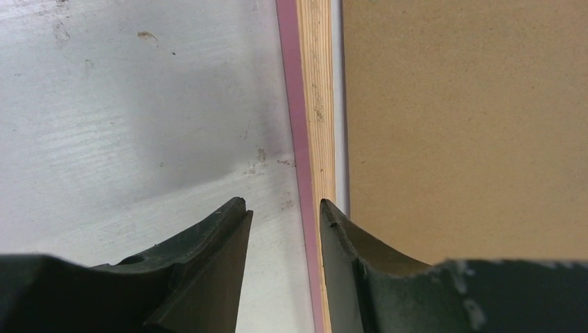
<question>the depth at the surface at [534, 21]? Roughly is fine.</question>
<answer>197 mm or so.</answer>
<question>So how far is the surface at [511, 143] from the surface at [385, 52]? Roughly is fine.</question>
<answer>About 169 mm, straight-line.</answer>
<question>Compare the depth of the surface at [385, 52] and the surface at [48, 36]; which is closer to the camera?</question>
<answer>The surface at [48, 36] is closer.</answer>
<question>closest to cam between the surface at [258, 229] and the surface at [511, 143]?</question>
<answer>Looks like the surface at [258, 229].</answer>
<question>Pick the farther one: the surface at [160, 89] or the surface at [192, 251].</question>
<answer>The surface at [160, 89] is deeper.</answer>
